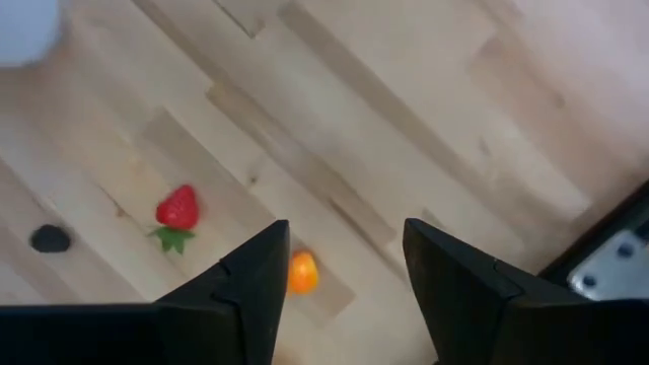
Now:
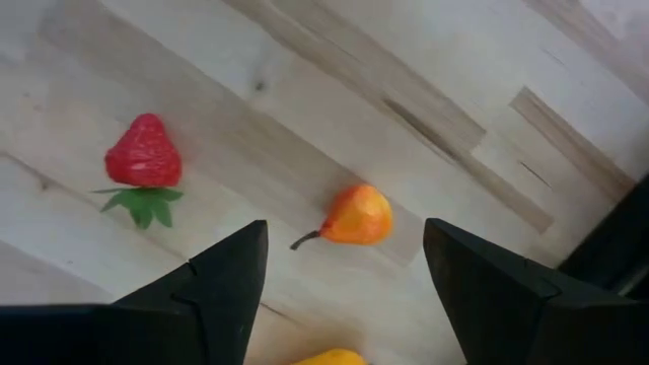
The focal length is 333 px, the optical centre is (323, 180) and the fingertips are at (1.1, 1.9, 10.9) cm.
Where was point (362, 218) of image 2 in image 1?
[297, 275]
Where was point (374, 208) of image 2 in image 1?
[306, 269]
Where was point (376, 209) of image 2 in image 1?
[307, 269]
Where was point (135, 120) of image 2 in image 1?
[178, 187]
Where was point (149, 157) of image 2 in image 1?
[179, 210]
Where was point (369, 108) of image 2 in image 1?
[319, 205]
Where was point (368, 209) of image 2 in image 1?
[302, 269]
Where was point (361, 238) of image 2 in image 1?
[297, 289]
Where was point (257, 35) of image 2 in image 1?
[257, 152]
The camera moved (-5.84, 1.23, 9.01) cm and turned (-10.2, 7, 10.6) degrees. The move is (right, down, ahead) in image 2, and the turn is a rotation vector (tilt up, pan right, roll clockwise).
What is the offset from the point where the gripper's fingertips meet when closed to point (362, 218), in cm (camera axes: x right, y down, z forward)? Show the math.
In image 1: (297, 275)
Lens distortion: small
With the camera's turn undone = (297, 275) rotated by (10.2, -7, -10.6) degrees = (270, 221)
Shift in x = 270 - 362 = -92 px
Pixels from centre = 270 - 323 = -53 px
Depth = (focal length · move right - pixels from centre · move ahead) / shift = (333 · (-5.84) - (-53) · 9.01) / (-92) = (-1944.72 - (-477.53)) / (-92) = -1467.19 / (-92) = 15.9 cm
Right of the camera = (x - centre x) · depth / focal length = (362 - 323) · 15.9 / 333 = 1.9 cm
Down from the camera = (y - centre y) · depth / focal length = (218 - 180) · 15.9 / 333 = 1.8 cm
From the fingertips = (right, down, depth) - fingertips = (1.9, 1.8, 15.9) - (1.1, 1.9, 10.9) = (0.8, -0.1, 5.0) cm
Would the fingertips close on that exact spot? no
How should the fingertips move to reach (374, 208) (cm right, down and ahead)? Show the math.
In image 1: (306, 269)
Lens distortion: small
With the camera's turn undone = (306, 269) rotated by (10.2, -7, -10.6) degrees = (277, 214)
Shift in x = 277 - 374 = -97 px
Pixels from centre = 277 - 323 = -46 px
Depth = (focal length · move right - pixels from centre · move ahead) / shift = (333 · (-5.84) - (-46) · 9.01) / (-97) = (-1944.72 - (-414.46)) / (-97) = -1530.26 / (-97) = 15.8 cm
Right of the camera = (x - centre x) · depth / focal length = (374 - 323) · 15.8 / 333 = 2.4 cm
Down from the camera = (y - centre y) · depth / focal length = (208 - 180) · 15.8 / 333 = 1.3 cm
From the fingertips = (right, down, depth) - fingertips = (2.4, 1.3, 15.8) - (1.1, 1.9, 10.9) = (1.3, -0.6, 4.9) cm
Would the fingertips close on that exact spot? no
